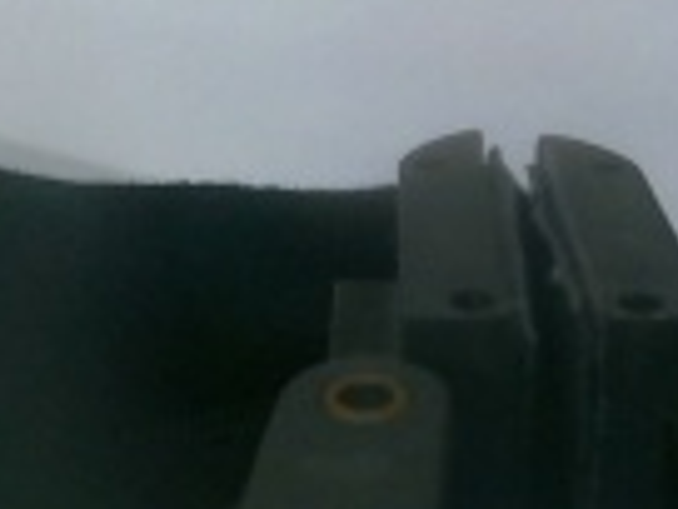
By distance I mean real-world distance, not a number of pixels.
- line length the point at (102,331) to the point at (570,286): 99 millimetres.
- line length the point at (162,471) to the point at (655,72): 121 millimetres.
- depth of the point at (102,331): 169 millimetres.
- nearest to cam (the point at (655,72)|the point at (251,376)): The point at (251,376).
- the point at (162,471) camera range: 150 millimetres.
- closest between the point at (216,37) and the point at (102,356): The point at (102,356).
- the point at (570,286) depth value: 87 millimetres.
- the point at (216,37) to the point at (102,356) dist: 87 millimetres.
